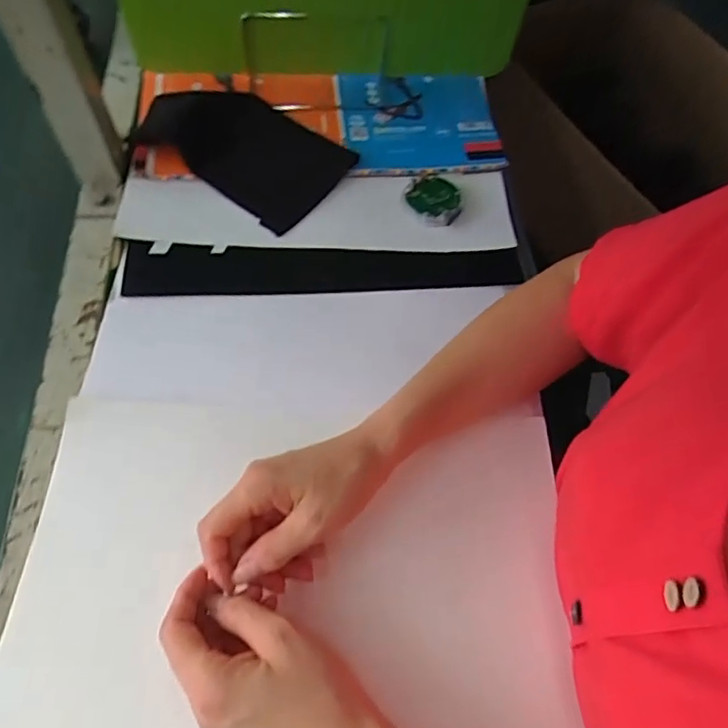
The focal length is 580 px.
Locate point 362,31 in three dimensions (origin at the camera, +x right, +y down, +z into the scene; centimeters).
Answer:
(-0.1, -36.8, 64.0)

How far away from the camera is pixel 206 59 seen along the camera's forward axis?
0.667 meters

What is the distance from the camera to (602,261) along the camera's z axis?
1.355 feet

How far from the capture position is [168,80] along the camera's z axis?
2.048ft

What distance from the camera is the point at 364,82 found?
0.643 metres

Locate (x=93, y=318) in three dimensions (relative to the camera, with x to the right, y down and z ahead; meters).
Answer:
(-0.227, -0.038, 0.485)

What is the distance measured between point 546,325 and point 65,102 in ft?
1.422

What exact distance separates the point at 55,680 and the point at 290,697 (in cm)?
16.0

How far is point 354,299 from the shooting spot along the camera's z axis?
1.694 feet

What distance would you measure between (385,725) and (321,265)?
0.371 metres

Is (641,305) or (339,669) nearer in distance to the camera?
(339,669)

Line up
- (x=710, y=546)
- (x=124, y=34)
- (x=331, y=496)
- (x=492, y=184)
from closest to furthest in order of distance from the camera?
(x=710, y=546), (x=331, y=496), (x=492, y=184), (x=124, y=34)

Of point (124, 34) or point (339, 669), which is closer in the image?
point (339, 669)

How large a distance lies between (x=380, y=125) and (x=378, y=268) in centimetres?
18.6

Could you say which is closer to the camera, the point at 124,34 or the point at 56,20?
the point at 56,20

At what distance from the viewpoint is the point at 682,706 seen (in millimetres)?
238

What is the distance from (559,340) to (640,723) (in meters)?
0.259

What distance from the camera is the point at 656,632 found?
9.97 inches

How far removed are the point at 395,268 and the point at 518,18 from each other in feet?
1.484

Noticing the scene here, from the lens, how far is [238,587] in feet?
1.190

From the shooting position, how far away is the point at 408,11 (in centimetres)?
59.4

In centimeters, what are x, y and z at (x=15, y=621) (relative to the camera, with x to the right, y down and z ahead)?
(-22.0, 16.3, 36.6)

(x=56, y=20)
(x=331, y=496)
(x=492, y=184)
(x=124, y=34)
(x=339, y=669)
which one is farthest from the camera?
(x=124, y=34)
